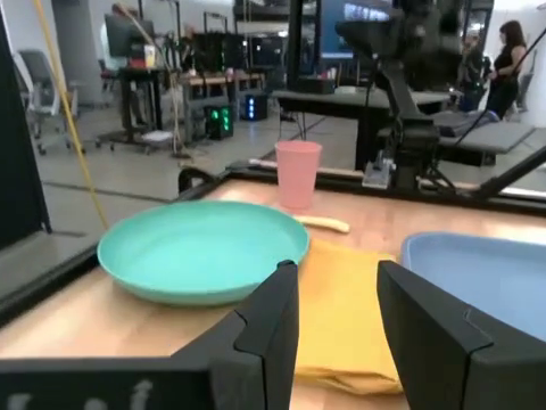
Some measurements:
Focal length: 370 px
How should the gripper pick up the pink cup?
Gently grip its sides, keeping it upright.
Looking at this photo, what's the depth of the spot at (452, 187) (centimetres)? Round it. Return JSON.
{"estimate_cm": 70}
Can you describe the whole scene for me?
A black two-fingered gripper hovers over a light wooden table holding a teal plate, a folded yellow cloth, a pink cup and a blue dish or tray. Behind the table is a large room with desks, computers, office chairs and other robotic equipment. A few people are visible in the background.
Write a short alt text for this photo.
A robot gripper reaches over a wooden tabletop set with colourful tableware in a busy workshop.
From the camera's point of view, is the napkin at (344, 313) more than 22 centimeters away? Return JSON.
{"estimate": true}
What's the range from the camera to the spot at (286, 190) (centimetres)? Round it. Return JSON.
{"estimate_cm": 65}
